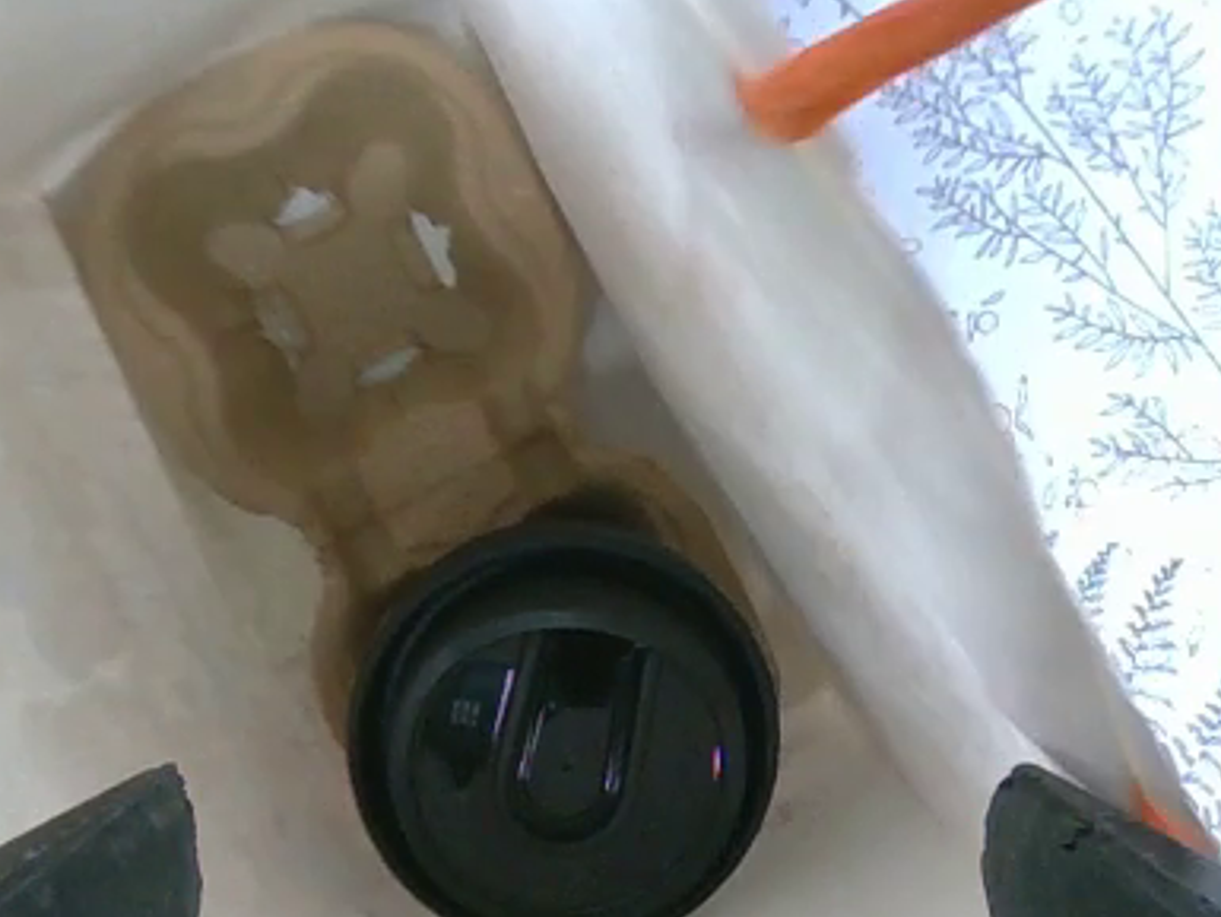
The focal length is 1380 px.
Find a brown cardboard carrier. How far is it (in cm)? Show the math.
Location: (334, 258)
Opposite edges: (198, 479), (592, 279)
Span in pixels = sqrt((592 - 198)^2 + (479 - 279)^2) = 442 px
Physical span: about 10.9 cm
Distance = focal length * physical span / span in pixels = 1380 * 10.9 / 442 = 34.0 cm
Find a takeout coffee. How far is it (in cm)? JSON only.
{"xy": [566, 775], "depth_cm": 27.3}
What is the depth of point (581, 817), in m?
0.275
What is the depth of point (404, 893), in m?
0.303
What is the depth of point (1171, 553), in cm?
39.0
